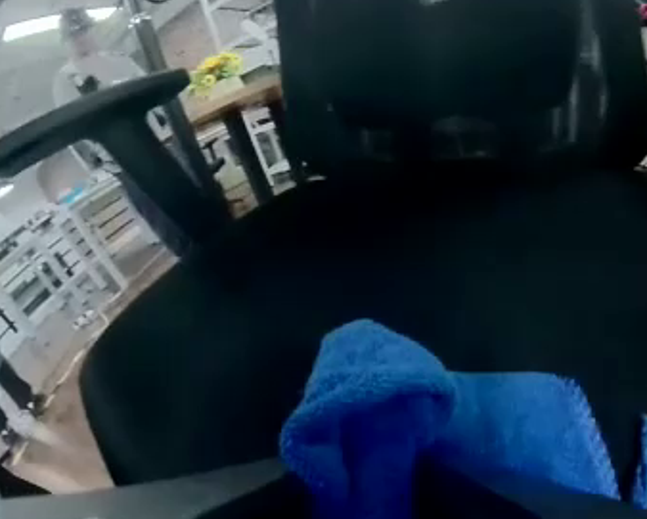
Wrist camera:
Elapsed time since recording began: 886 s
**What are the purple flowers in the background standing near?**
The flowers are yellow, not purple; they're by a wooden tabletop.

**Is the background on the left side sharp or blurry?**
The background on the left looks blurry and washed out.

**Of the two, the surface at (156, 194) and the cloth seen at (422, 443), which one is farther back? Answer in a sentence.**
The surface at (156, 194) is deeper.

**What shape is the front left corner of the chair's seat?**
Rounded

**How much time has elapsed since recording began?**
886 s

